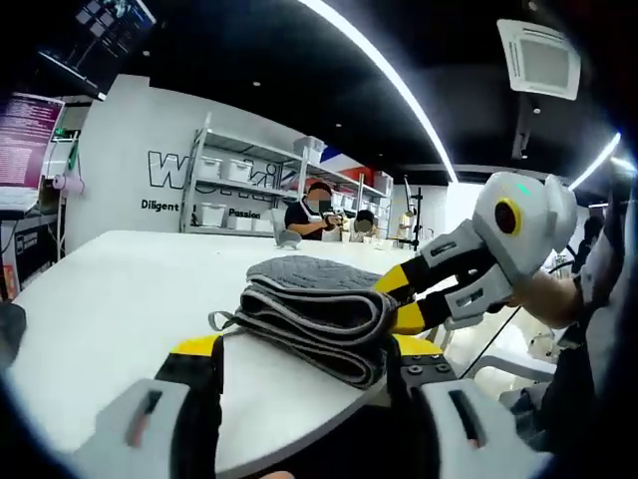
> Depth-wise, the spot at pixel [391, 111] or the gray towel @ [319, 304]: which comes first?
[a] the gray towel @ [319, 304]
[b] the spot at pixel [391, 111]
[a]
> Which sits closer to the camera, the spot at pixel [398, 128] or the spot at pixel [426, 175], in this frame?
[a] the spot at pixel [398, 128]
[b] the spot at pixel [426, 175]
[a]
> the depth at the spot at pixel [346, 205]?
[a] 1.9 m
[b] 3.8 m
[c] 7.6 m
[b]
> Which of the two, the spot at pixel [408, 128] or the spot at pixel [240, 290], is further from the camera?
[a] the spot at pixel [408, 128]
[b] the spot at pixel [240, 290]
[a]
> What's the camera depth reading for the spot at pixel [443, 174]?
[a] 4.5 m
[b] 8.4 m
[a]
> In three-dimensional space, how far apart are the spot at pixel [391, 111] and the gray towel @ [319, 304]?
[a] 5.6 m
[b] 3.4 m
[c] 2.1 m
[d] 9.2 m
[b]
